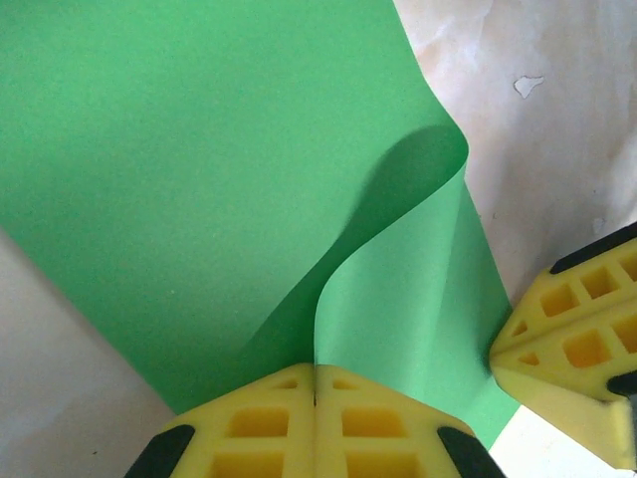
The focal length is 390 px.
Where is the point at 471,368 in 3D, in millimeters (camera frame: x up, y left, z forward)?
(-41, -52, 127)

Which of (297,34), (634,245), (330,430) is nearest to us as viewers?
(330,430)

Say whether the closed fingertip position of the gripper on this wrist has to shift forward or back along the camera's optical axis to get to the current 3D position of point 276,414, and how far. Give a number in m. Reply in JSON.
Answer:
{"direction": "back", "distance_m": 0.021}

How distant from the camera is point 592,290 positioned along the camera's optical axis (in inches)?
4.69

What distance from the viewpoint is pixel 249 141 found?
0.083 m

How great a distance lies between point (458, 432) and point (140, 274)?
0.063 meters

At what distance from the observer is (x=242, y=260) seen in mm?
85

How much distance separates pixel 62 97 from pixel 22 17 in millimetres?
13

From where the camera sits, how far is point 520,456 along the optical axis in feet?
0.486

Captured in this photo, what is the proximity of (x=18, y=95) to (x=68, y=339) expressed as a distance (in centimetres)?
4.2

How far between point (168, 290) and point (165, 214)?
0.015 meters

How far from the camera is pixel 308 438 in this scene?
61mm

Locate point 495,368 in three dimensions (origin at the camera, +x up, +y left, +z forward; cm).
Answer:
(-4.0, -5.8, 12.3)

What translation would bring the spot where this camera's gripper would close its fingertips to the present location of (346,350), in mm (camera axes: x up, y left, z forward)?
(7, -8, 5)

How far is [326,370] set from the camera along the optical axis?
0.086 metres

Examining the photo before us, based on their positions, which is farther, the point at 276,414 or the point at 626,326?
the point at 626,326

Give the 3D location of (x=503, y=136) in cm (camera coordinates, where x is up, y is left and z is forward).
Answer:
(3.4, -6.2, 12.5)

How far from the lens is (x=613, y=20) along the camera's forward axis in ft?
0.498

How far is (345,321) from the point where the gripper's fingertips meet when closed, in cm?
1.7

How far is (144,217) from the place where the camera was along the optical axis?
7.4 centimetres

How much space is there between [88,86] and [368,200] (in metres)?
0.065

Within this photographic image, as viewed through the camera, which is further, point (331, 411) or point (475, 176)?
point (475, 176)

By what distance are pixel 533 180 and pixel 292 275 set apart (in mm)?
98

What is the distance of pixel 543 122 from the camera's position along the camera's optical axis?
0.135 meters

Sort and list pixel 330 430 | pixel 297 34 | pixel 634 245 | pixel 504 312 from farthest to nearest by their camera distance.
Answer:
pixel 504 312 → pixel 634 245 → pixel 297 34 → pixel 330 430

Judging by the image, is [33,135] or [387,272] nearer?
[33,135]

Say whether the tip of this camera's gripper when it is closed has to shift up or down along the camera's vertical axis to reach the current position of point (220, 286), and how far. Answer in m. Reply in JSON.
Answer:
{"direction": "up", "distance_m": 0.025}
